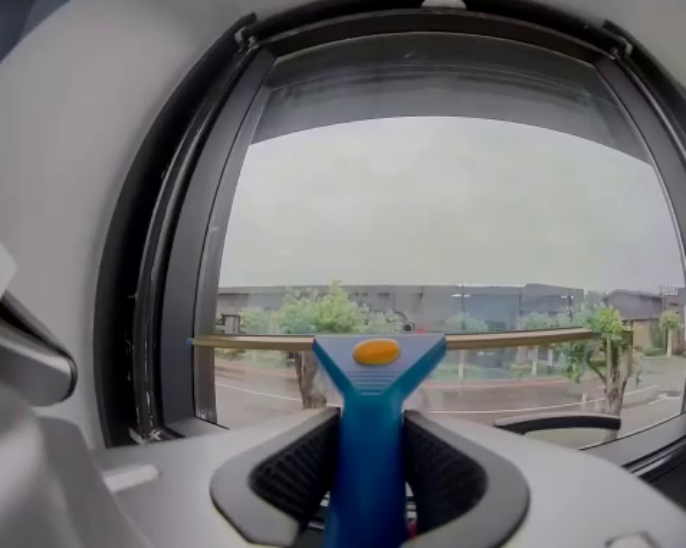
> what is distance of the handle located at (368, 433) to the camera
79 mm.
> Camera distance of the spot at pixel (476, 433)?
54 mm.
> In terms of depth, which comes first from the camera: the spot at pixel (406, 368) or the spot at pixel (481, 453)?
The spot at pixel (481, 453).
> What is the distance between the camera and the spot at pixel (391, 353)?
108 mm.
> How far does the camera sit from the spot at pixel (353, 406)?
88 mm.
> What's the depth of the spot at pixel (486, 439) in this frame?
49 mm.
